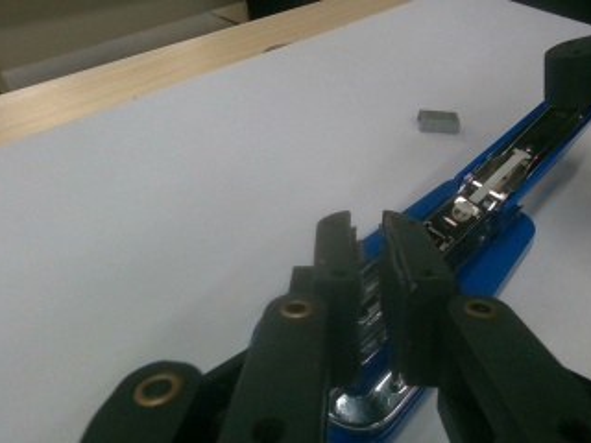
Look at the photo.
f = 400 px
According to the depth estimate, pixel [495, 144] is 17.7 centimeters from the camera.
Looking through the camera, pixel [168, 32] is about 142.9 centimeters away.
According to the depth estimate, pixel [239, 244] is 17.8 centimeters from the camera.
